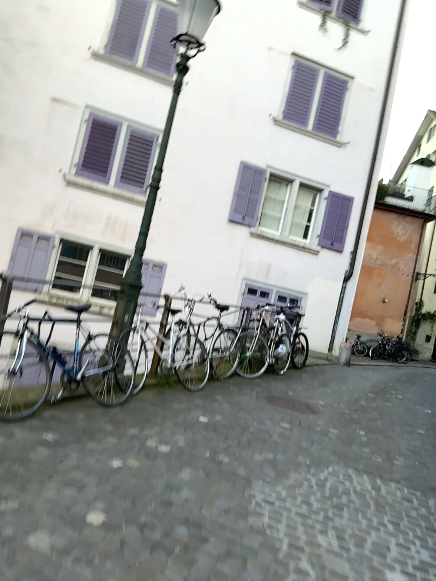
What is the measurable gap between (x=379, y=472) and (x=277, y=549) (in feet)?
6.03

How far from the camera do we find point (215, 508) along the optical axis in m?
2.67

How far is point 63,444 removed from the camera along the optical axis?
308cm

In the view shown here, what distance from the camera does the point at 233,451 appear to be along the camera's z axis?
12.0 ft

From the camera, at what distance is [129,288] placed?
4855mm

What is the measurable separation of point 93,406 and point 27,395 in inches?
21.4

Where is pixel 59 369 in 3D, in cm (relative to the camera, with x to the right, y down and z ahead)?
(-127, 69, 391)

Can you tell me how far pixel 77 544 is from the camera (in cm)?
208

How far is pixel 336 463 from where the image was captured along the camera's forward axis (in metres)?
3.89

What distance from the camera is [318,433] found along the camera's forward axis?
4617 mm

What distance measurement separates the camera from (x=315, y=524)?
2.75 metres

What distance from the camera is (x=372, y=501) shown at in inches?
129

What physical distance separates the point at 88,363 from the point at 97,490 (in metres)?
1.62

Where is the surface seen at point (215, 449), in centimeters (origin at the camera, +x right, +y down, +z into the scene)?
(-1, 123, 361)

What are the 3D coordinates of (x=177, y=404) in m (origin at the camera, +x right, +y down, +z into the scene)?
(-0.38, 1.14, 4.61)
